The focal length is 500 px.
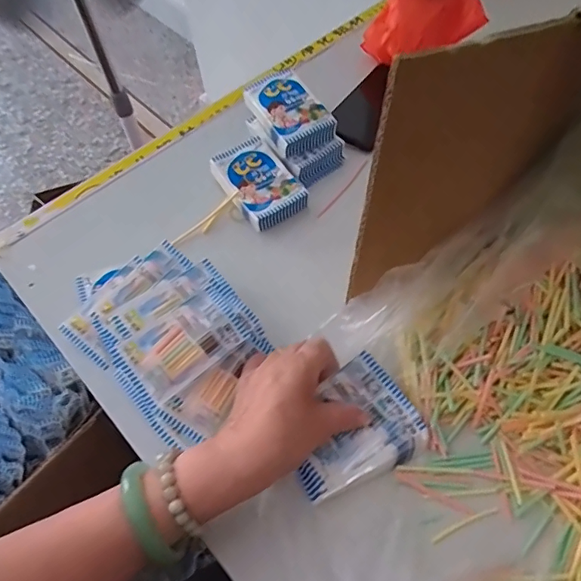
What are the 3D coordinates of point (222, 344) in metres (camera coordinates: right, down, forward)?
(-0.060, 0.047, 0.437)

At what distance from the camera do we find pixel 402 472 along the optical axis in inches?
16.25

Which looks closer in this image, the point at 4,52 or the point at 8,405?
the point at 8,405

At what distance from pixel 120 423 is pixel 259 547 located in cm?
23.1

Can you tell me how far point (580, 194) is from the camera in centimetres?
40.9

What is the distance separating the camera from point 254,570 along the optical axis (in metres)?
0.375

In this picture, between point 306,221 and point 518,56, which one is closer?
point 518,56

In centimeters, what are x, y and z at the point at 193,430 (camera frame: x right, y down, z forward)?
(-8.4, 12.0, 42.8)

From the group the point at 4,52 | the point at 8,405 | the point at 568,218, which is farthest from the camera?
the point at 4,52

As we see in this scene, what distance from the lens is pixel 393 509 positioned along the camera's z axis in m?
0.396

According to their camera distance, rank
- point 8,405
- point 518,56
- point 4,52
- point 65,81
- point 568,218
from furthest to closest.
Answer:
point 4,52, point 65,81, point 8,405, point 568,218, point 518,56

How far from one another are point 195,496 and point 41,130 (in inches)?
64.07

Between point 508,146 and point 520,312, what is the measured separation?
0.141 metres

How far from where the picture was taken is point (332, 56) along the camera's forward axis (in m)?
0.733

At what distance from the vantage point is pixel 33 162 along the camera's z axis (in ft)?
5.175

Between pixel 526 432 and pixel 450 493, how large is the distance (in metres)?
0.081

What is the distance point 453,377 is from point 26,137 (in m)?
1.663

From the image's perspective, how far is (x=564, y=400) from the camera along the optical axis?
16.41 inches

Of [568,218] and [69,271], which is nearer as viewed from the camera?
[568,218]

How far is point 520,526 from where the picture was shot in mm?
390

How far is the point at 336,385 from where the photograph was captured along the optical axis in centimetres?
42.6

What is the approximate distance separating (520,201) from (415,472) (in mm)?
243

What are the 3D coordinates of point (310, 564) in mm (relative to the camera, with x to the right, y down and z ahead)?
(15, 208, 377)
